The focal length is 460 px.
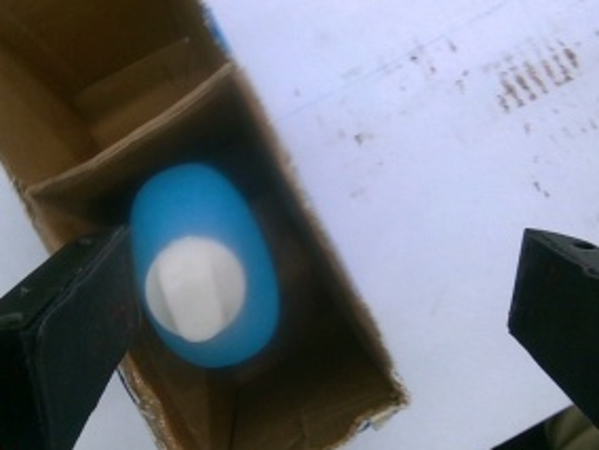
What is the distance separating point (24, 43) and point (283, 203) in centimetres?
19.2

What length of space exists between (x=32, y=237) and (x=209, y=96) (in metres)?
0.231

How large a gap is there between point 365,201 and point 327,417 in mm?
183

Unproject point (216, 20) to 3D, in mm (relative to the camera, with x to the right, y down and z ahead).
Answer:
(-63, -155, 342)

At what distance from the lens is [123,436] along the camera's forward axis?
336 mm

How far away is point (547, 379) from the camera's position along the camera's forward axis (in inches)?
14.21

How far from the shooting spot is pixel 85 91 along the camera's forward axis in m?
0.330

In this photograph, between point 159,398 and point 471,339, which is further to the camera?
point 471,339

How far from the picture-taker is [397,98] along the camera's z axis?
35.2 centimetres

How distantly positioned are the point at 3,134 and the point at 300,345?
236mm

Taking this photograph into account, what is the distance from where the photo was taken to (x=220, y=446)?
22.5cm

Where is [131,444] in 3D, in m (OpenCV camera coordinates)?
(-0.125, 0.163, 0.335)

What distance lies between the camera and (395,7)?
35.3 centimetres

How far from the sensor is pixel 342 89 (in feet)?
1.145

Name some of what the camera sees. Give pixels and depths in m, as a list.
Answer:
- box [95,81]: 0.329 m
- bottle [205,271]: 0.155 m

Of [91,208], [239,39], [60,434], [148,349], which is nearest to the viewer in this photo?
[60,434]

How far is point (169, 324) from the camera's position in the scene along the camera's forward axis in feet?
0.505

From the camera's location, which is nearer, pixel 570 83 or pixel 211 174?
pixel 211 174
